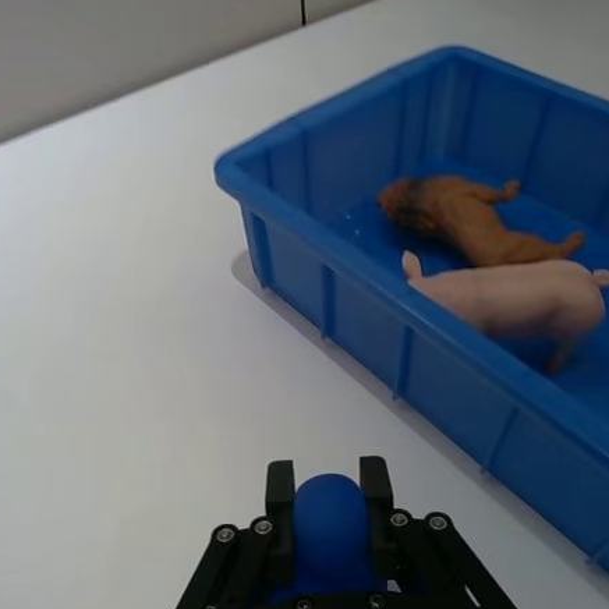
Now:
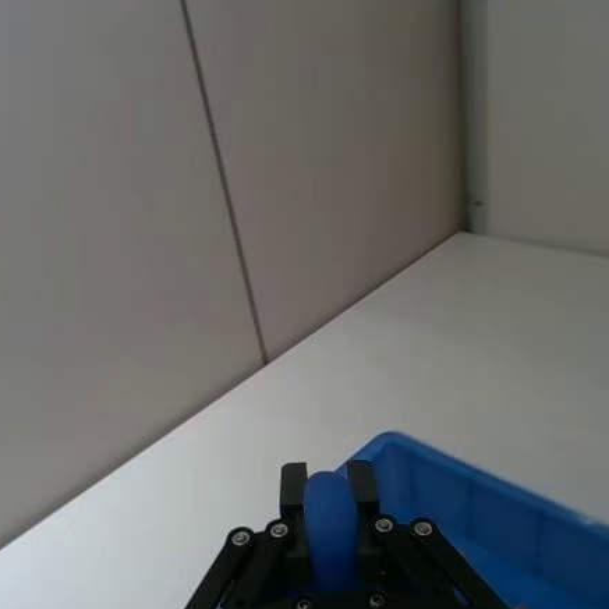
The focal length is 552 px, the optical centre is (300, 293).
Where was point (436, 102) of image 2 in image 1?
out of view
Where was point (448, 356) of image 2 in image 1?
[525, 39]
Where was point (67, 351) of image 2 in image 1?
out of view
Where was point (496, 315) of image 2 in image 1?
[594, 9]
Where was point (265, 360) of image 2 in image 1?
[304, 20]
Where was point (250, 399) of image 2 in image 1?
[281, 51]
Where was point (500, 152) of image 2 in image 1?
out of view
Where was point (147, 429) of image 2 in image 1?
[158, 61]
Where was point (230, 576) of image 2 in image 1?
on the gripper
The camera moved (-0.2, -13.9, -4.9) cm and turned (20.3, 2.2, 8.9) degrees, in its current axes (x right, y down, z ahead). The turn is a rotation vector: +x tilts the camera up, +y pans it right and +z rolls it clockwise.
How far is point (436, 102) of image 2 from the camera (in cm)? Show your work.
Match in image 1: out of view, so can't triangulate
Depth: about 76.8 cm
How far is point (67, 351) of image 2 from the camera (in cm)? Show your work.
Match in image 1: out of view, so can't triangulate
Depth: about 46.9 cm
